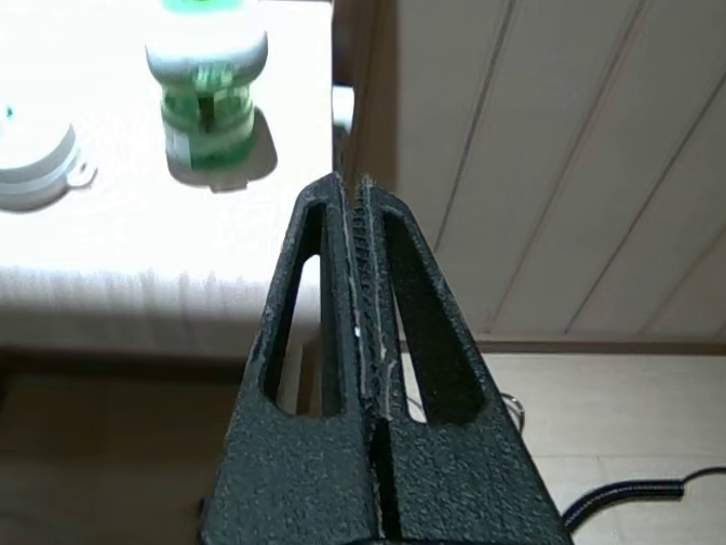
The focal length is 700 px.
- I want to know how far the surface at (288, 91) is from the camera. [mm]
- 353mm.
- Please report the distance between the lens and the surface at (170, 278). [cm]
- 28.3cm.
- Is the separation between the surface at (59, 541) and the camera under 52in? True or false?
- True.
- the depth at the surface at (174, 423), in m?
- 0.964m.
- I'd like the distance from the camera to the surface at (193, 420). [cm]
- 97.1cm.
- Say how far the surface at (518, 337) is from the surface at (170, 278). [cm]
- 87.5cm.
